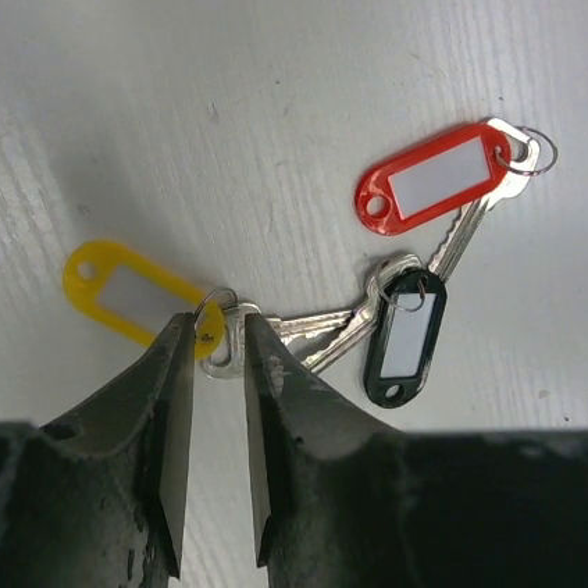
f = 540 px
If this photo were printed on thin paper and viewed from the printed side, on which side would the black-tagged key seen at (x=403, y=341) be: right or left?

right

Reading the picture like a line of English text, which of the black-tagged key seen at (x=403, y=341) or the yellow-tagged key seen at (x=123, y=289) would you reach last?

the black-tagged key

